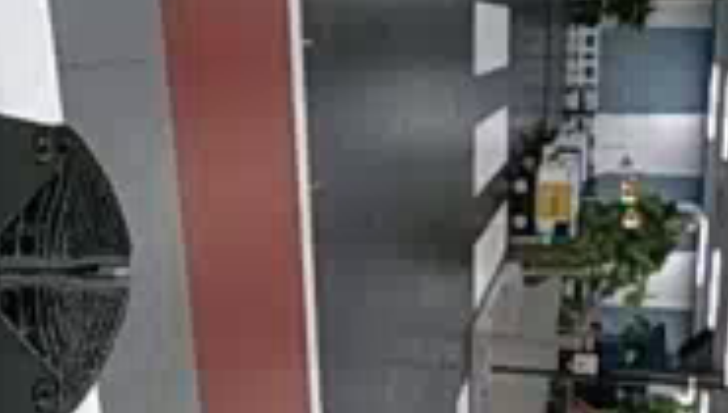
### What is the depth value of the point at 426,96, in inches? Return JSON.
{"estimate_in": 198.1}

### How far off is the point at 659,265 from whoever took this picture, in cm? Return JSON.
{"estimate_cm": 904.7}

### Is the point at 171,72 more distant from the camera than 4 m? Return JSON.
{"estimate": false}

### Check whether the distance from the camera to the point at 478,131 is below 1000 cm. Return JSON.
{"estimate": true}

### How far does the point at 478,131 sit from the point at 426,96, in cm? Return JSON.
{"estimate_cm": 187.3}

